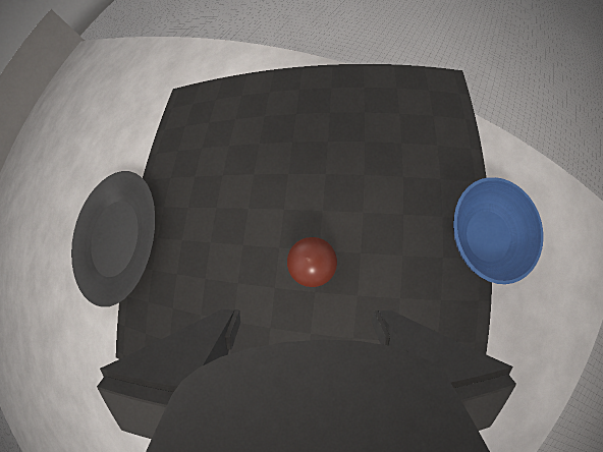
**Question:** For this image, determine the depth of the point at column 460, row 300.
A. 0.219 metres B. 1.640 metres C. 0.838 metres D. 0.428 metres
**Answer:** A.

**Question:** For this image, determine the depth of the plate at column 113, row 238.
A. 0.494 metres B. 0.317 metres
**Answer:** B.

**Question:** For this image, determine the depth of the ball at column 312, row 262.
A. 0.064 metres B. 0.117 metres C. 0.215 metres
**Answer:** C.

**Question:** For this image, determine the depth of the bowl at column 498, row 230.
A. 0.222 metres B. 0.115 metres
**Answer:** A.

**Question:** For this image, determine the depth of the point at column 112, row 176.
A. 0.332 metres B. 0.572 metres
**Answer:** A.

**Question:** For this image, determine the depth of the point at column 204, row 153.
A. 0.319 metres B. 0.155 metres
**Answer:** A.

